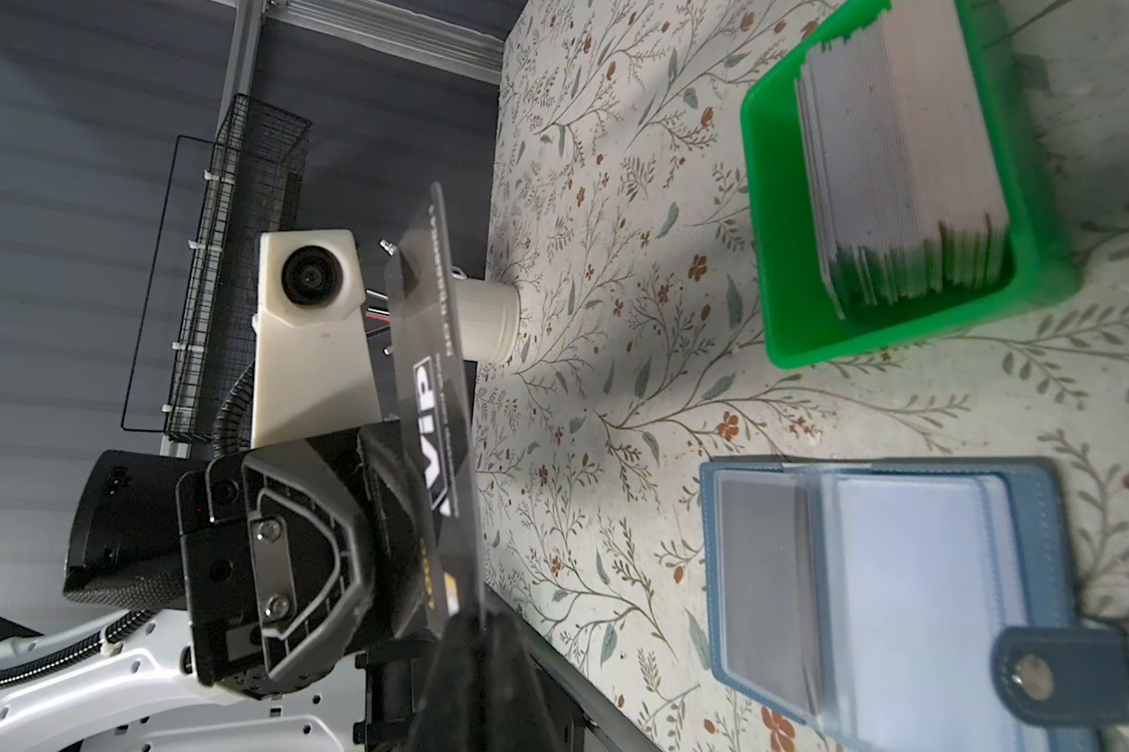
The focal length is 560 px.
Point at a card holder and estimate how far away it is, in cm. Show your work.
Position in the image: (891, 601)
Opposite edges: (710, 645), (1123, 649)
Span in the image = √((1123 - 710)² + (649 - 645)²) = 413 px
Physical span ≈ 16.4 cm
Depth = focal length × physical span / span in the image = 560 × 16.4 / 413 = 22.2 cm
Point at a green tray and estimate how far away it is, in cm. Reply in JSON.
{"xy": [808, 335], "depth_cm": 23.4}
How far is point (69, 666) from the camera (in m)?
0.33
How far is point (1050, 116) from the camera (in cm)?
18.7
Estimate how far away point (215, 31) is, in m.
0.78
